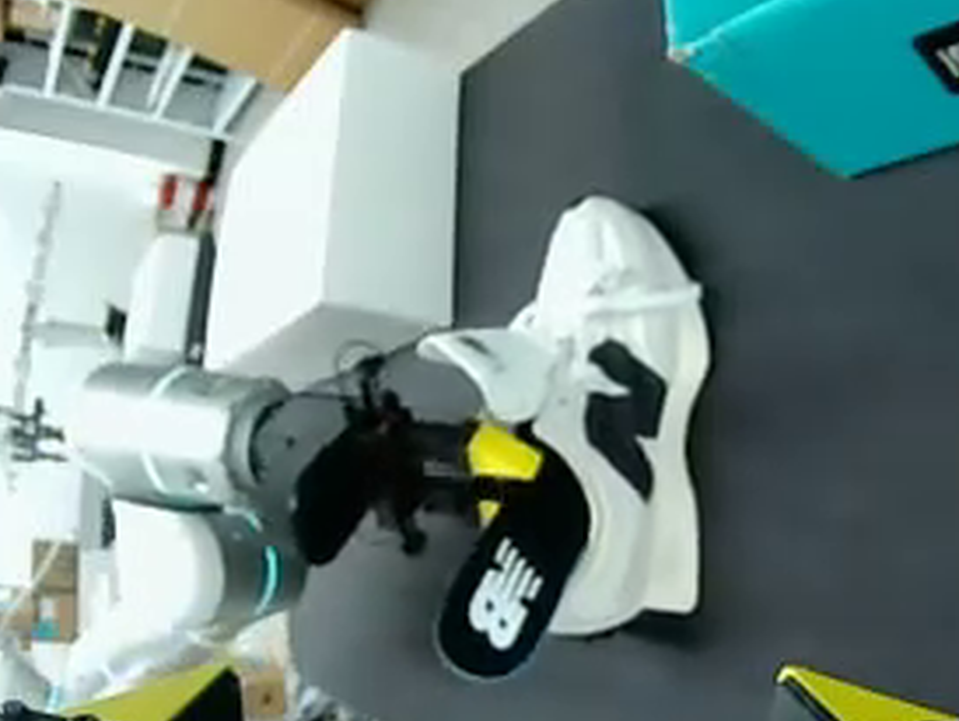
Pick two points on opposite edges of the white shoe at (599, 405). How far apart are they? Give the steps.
Actual size ≈ 23.4 cm
Edges: (541, 279), (693, 606)
Size in pixels = √((693 − 541)² + (606 − 279)²) = 361 px
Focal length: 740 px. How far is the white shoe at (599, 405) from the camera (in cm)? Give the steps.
Depth = focal length × actual size / size in pixels = 740 × 23.4 / 361 = 48.0 cm
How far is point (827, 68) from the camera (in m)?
0.287
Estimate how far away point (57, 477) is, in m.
3.781
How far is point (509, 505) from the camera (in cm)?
40.8
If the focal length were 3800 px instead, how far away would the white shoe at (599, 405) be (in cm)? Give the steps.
Depth = focal length × actual size / size in pixels = 3800 × 23.4 / 361 = 246.3 cm
